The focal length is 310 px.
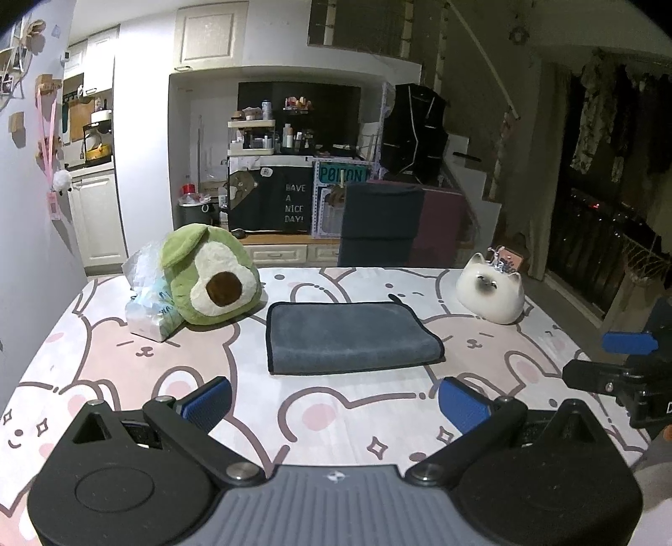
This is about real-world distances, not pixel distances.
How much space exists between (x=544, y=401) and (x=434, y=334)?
24.6 centimetres

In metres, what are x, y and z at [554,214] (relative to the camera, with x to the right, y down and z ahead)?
(2.227, -0.934, 2.519)

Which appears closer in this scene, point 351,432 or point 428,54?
point 351,432

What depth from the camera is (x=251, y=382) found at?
0.455m

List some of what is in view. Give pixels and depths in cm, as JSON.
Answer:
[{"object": "avocado plush", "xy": [212, 282], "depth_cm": 52.4}, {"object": "grey towel", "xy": [350, 336], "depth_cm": 54.7}, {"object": "white cat figurine", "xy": [491, 292], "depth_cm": 62.4}, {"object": "plastic bag", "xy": [147, 303], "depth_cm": 47.4}, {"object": "dark chair", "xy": [381, 227], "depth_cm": 139.2}, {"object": "table", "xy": [126, 366], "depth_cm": 43.9}]

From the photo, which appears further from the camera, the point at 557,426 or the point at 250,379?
the point at 250,379

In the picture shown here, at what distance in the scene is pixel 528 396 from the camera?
46.0 centimetres

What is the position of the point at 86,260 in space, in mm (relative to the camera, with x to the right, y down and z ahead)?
(-2047, -382, 1971)

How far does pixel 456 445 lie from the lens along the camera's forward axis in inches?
2.74

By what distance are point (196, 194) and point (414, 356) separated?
2114 mm

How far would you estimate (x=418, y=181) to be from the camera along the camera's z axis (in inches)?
81.66

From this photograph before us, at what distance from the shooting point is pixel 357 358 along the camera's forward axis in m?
0.492

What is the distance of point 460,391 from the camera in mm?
122

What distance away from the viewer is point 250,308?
59.7 cm

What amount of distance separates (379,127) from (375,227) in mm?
1006

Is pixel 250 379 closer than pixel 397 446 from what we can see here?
No

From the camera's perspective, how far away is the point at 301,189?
2.109 m

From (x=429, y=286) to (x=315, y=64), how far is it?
170.6 cm
